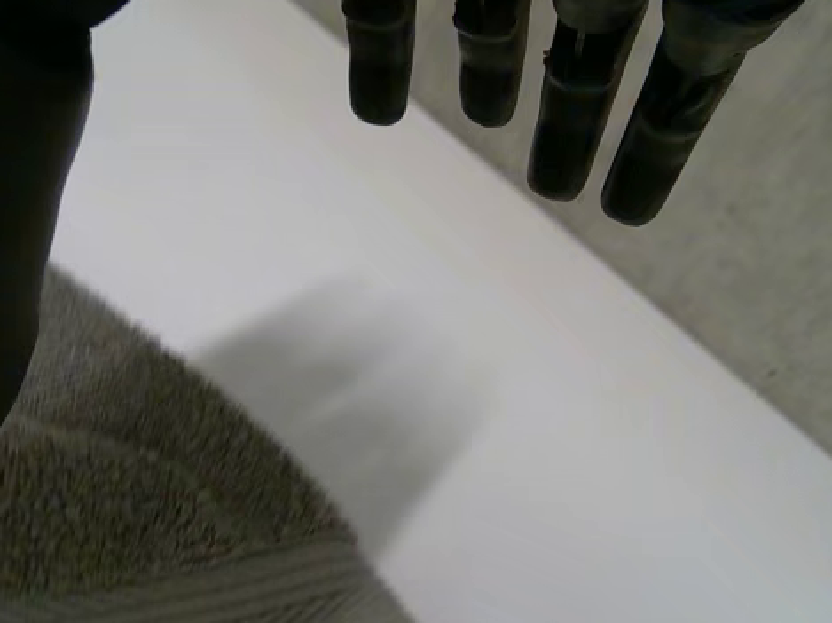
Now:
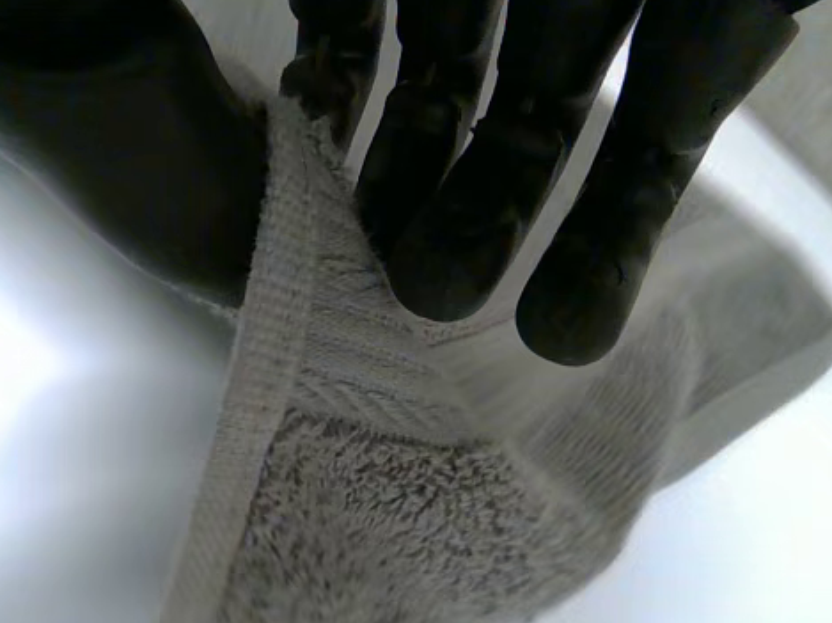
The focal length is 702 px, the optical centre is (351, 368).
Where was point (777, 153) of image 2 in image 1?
[472, 158]
